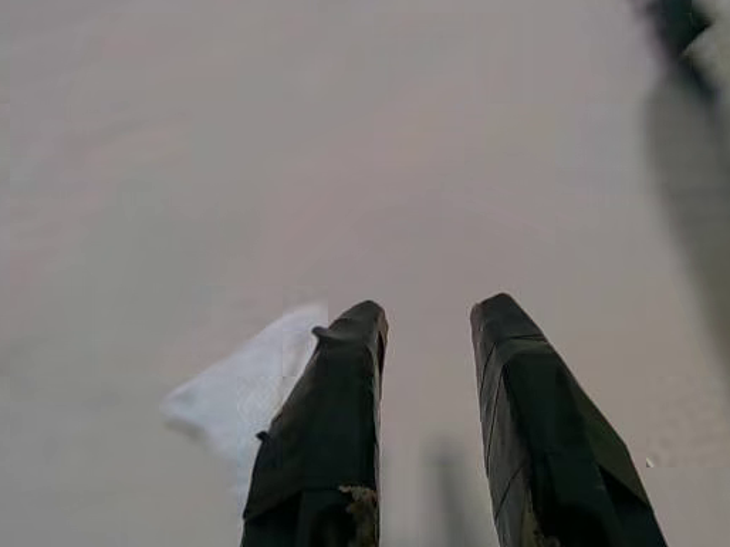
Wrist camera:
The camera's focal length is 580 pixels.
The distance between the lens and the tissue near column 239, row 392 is 21cm.
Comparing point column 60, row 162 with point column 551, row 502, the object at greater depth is point column 60, row 162.
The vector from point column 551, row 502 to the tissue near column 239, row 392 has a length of 16cm.
